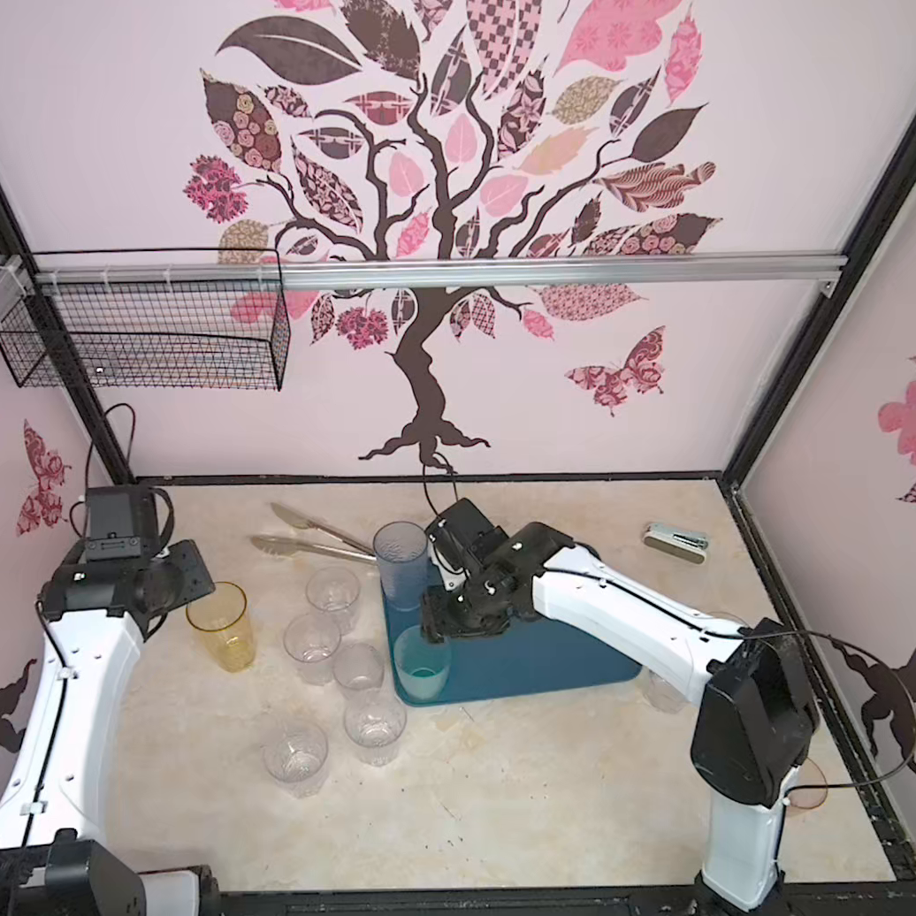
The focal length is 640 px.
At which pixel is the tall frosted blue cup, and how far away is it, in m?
(401, 546), 1.012 m
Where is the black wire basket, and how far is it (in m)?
(220, 336), 0.817 m
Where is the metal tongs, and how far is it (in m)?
(321, 538), 1.137 m
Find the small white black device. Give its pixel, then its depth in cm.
(691, 546), 110.9 cm
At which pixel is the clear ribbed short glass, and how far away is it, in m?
(295, 753), 0.886 m
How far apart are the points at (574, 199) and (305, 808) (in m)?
0.906
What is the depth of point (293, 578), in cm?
110.0
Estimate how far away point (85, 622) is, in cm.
51.0
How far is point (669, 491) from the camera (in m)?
1.228
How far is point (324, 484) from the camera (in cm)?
124.9
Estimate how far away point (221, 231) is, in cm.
90.8
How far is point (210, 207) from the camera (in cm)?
87.8
